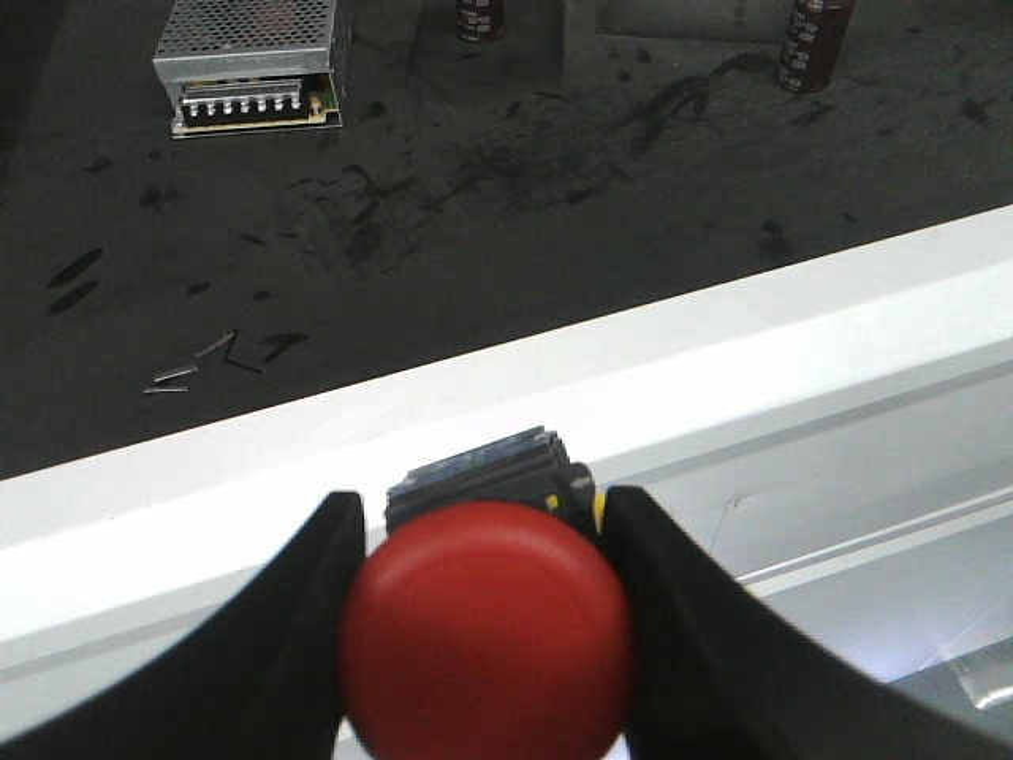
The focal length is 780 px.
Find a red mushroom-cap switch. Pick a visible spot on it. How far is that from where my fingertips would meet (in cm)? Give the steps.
Where the fingertips would meet: pixel (490, 541), depth ≈ 12.0 cm
Red mushroom-cap switch: pixel (486, 632), depth ≈ 8.9 cm
Forward = object depth - fingertip depth = 8.9 - 12.0 = -3.1 cm
Right of the fingertips ≈ 0.0 cm
Down from the fingertips ≈ 0.2 cm
Total distance = √(forward² + right² + down²) = √((-3.1)² + 0.0² + 0.2²) = 3.1 cm
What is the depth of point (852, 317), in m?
0.311
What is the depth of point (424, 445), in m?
0.282
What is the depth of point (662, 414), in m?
0.295
